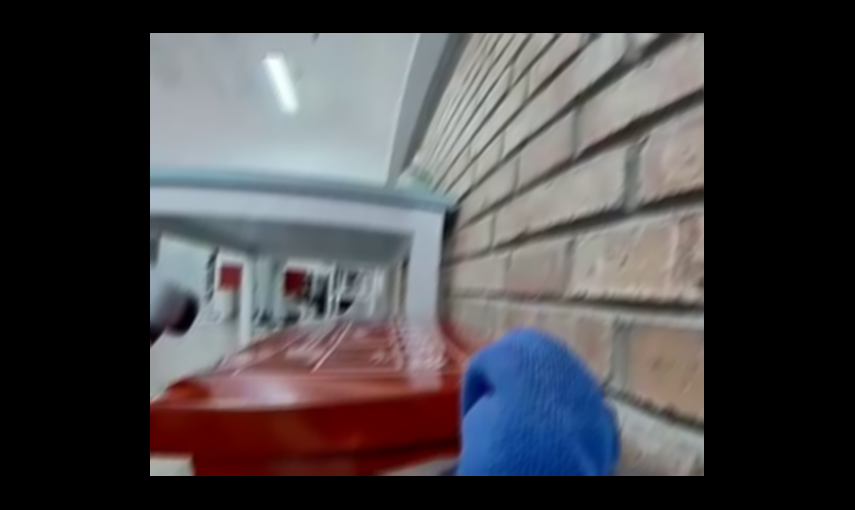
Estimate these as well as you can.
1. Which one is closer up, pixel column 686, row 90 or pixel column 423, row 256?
pixel column 686, row 90
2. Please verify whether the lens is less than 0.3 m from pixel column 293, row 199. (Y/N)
N
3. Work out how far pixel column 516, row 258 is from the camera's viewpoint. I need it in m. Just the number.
0.315
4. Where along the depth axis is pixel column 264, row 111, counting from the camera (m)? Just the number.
4.082
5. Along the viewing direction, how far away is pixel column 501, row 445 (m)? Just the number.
0.060
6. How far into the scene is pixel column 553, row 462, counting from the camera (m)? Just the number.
0.053
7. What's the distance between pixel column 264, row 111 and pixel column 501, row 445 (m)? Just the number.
4.953
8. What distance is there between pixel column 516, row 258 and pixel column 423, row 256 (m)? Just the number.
0.283
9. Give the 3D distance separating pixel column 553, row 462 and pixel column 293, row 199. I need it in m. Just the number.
0.574
